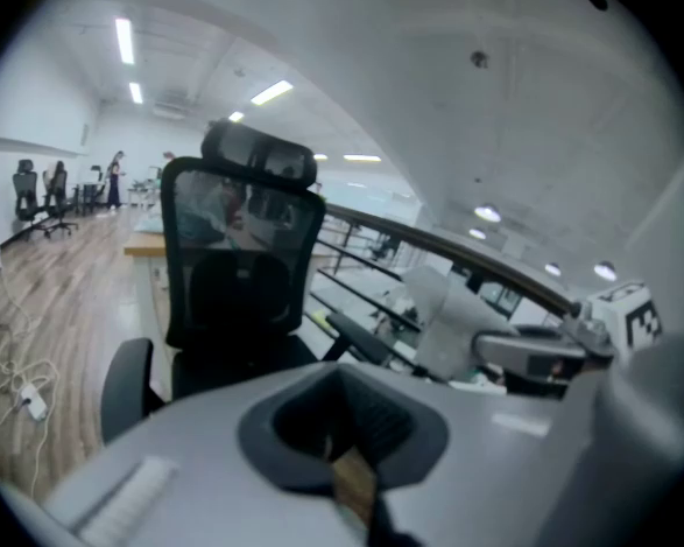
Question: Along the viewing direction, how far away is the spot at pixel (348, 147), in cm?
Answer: 424.1

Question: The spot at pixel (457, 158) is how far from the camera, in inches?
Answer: 100.7

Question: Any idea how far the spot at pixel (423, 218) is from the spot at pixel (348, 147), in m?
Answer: 2.954

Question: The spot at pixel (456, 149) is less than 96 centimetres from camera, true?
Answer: no

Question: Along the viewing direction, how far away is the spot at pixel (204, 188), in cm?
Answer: 36.6

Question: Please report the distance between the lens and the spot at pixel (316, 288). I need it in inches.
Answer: 77.8

